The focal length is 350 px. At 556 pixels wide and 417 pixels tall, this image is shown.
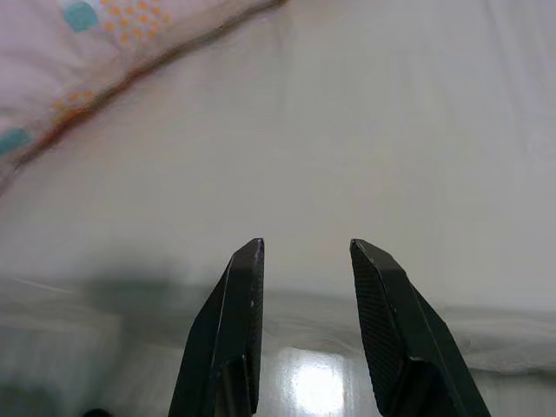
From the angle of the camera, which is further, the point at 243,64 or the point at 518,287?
the point at 243,64

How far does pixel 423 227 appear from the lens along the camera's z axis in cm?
33.6

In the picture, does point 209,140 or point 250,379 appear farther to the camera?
point 209,140

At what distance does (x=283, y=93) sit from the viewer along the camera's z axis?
1.261ft

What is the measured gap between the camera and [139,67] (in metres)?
0.35

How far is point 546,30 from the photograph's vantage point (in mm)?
475

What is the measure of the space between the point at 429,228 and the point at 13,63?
0.38 m

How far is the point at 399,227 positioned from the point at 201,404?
0.30 m

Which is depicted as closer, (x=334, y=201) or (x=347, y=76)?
(x=334, y=201)

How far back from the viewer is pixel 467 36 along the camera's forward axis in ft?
1.48

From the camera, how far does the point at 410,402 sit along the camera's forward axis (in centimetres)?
7.3

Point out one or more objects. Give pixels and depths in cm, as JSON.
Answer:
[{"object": "bare sheet", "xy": [365, 131], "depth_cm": 37.3}]

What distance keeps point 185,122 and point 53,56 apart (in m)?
0.12

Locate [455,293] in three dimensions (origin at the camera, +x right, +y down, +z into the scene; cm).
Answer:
(16.3, 8.2, 31.8)

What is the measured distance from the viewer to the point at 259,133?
36.7 cm

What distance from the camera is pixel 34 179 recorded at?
338mm

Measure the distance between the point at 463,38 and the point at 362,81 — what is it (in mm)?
167

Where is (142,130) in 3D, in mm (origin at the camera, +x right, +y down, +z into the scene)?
(-137, -74, 361)
